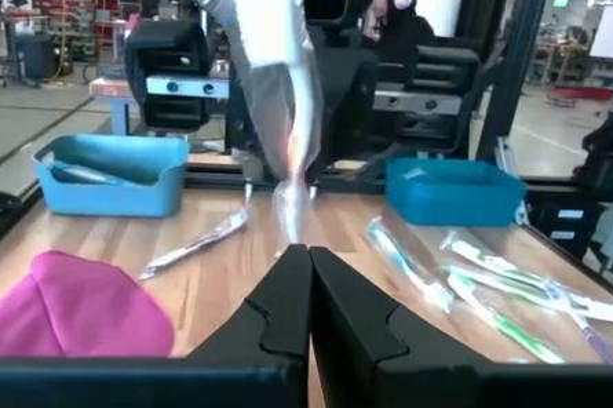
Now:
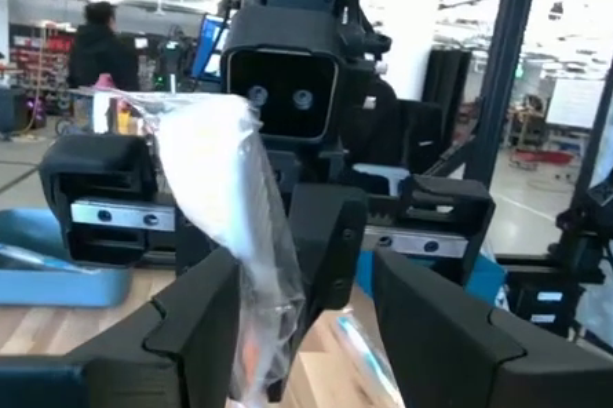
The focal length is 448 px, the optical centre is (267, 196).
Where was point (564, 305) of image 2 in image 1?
[584, 222]
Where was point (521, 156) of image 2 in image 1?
[559, 92]
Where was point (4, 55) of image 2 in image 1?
[28, 1]
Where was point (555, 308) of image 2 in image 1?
[575, 225]
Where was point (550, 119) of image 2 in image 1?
[594, 52]
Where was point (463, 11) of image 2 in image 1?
out of view
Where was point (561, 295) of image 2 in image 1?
[582, 213]
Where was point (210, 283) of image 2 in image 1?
on the gripper
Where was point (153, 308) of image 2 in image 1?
on the gripper
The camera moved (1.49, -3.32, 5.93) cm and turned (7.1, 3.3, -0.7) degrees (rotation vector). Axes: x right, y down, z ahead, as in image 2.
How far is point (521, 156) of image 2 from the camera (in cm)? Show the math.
Match in image 1: (559, 92)
Lens distortion: small
Corrected for the turn = (559, 92) rotated by (-7.1, -3.3, 0.7) degrees = (519, 155)
Parallax in x = 519 - 521 = -2 px, too small to triangulate
Depth ~ 525.6 cm
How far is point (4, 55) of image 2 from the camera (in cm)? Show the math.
Match in image 1: (28, 1)
Lens distortion: small
Corrected for the turn = (28, 1) rotated by (-7.1, -3.3, 0.7) degrees = (8, 56)
Parallax in x = 8 - 4 = 4 px, too small to triangulate
Depth ~ 496.5 cm
